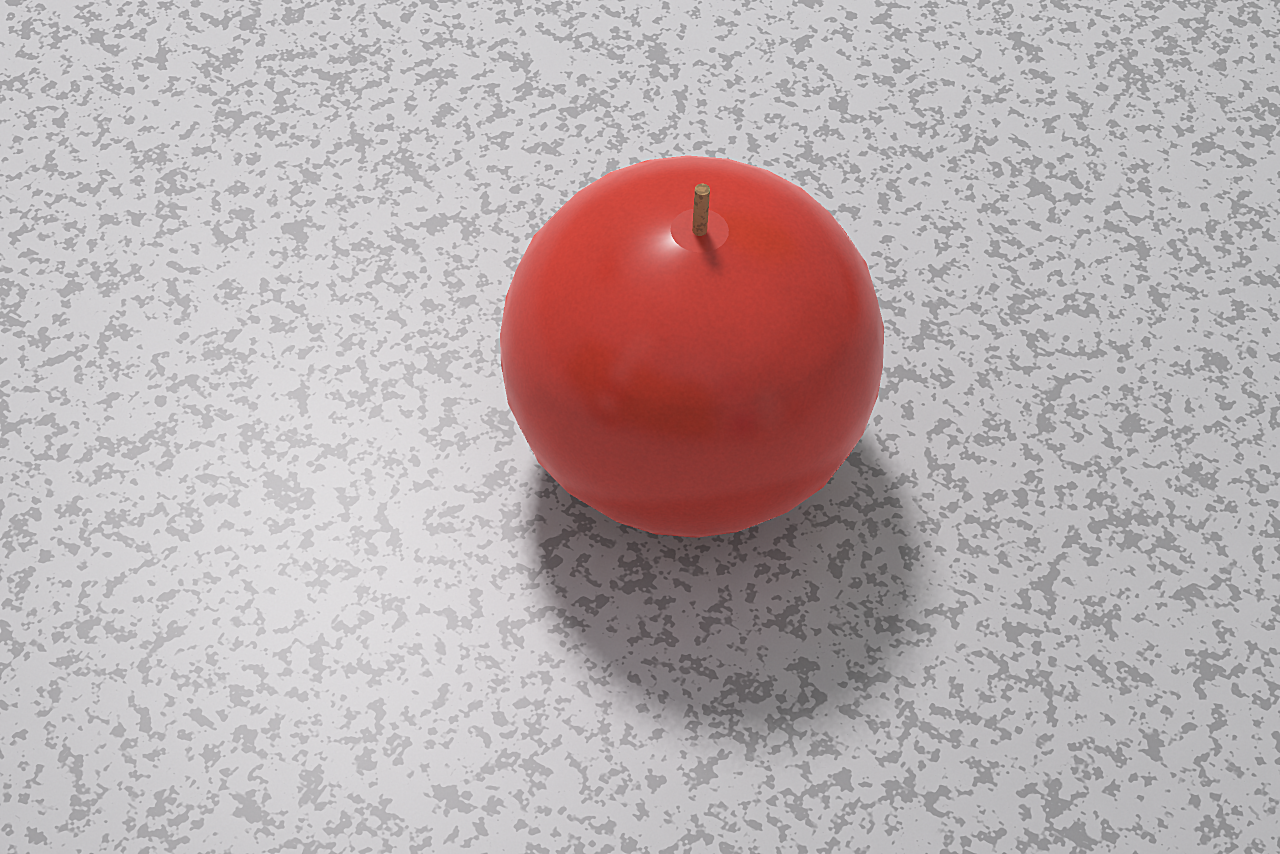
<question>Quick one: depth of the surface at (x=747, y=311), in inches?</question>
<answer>15.6</answer>
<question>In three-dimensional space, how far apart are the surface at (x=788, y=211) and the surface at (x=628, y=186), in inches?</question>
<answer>1.1</answer>
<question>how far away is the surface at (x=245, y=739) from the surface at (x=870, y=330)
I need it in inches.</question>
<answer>5.0</answer>
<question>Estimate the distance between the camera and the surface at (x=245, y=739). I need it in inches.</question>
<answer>16.3</answer>
